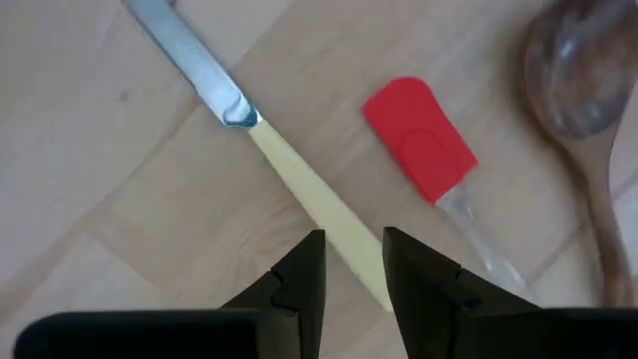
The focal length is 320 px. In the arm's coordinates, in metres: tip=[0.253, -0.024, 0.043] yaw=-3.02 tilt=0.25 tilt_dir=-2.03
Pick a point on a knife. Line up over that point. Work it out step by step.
Knife: at (298, 179)
Going straight down, the gripper lands at: (328, 208)
Error right in the picture ≈ -0.014 m
Error up in the picture ≈ 0.014 m
Picture right, in the arm's axes = (cos(yaw), sin(yaw)) = (cos(-3.02), sin(-3.02)) = (-0.993, -0.121)
Picture up, in the arm's axes = (-sin(yaw), cos(yaw)) = (0.121, -0.993)
Move = error right × picture right + error up × picture up = -0.014 × (-0.993, -0.121) + 0.014 × (0.121, -0.993) = (0.016, -0.012) m
New position = tip + move = (0.253, -0.024) + (0.016, -0.012) = (0.269, -0.036) m
Distance to move = √(0.016² + (-0.012)²) = 0.02000 m
Already lined up (within 0.02 m)? 0.02000 ≥ 0.02, so no
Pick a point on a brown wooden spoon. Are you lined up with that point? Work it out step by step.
Brown wooden spoon: at (577, 90)
Going straight down, the gripper lands at: (328, 208)
Error right in the picture ≈ 0.110 m
Error up in the picture ≈ 0.055 m
Picture right, in the arm's axes = (cos(yaw), sin(yaw)) = (cos(-3.02), sin(-3.02)) = (-0.993, -0.121)
Picture up, in the arm's axes = (-sin(yaw), cos(yaw)) = (0.121, -0.993)
Move = error right × picture right + error up × picture up = 0.110 × (-0.993, -0.121) + 0.055 × (0.121, -0.993) = (-0.103, -0.068) m
New position = tip + move = (0.253, -0.024) + (-0.103, -0.068) = (0.150, -0.092) m
Distance to move = √((-0.103)² + (-0.068)²) = 0.123 m
Lined up (within 0.02 m)? 0.123 ≥ 0.02, so no
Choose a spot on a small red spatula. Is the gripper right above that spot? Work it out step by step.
Small red spatula: at (419, 150)
Going straight down, the gripper lands at: (328, 208)
Error right in the picture ≈ 0.042 m
Error up in the picture ≈ 0.028 m
Picture right, in the arm's axes = (cos(yaw), sin(yaw)) = (cos(-3.02), sin(-3.02)) = (-0.993, -0.121)
Picture up, in the arm's axes = (-sin(yaw), cos(yaw)) = (0.121, -0.993)
Move = error right × picture right + error up × picture up = 0.042 × (-0.993, -0.121) + 0.028 × (0.121, -0.993) = (-0.038, -0.033) m
New position = tip + move = (0.253, -0.024) + (-0.038, -0.033) = (0.215, -0.057) m
Distance to move = √((-0.038)² + (-0.033)²) = 0.050 m
Lined up (within 0.02 m)? 0.050 ≥ 0.02, so no
